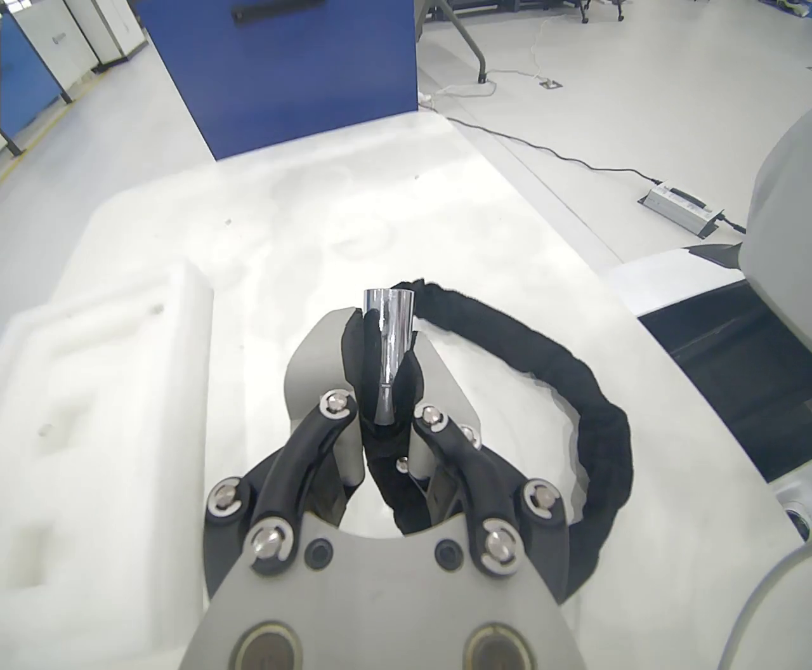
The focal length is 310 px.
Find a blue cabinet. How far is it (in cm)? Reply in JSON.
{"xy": [286, 64], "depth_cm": 46.2}
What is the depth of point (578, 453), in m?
0.190
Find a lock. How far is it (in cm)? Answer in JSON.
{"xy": [389, 342], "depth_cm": 11.5}
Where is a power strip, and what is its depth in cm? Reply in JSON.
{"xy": [682, 202], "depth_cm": 109.1}
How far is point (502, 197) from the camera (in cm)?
35.6
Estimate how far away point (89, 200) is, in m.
1.773
